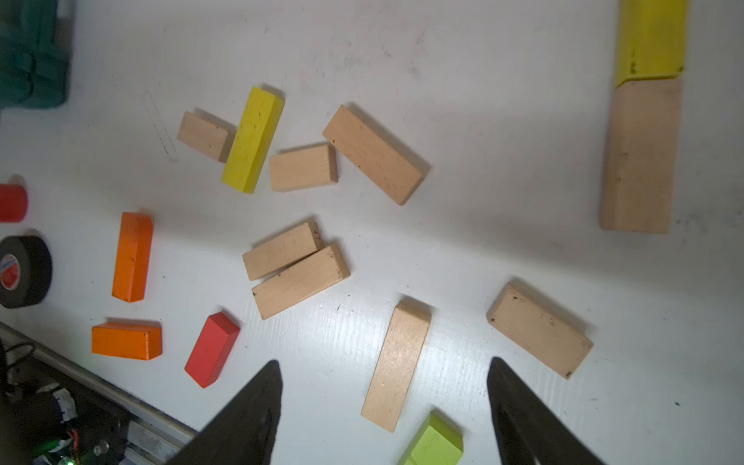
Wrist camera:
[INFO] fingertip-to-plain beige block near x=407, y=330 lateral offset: Right by 2.3 cm.
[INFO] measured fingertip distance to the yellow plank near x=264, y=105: 23.8 cm.
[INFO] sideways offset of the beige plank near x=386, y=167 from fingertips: Right by 0.7 cm.
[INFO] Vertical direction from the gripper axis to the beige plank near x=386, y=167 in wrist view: Up.
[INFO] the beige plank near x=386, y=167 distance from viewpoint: 21.1 cm.
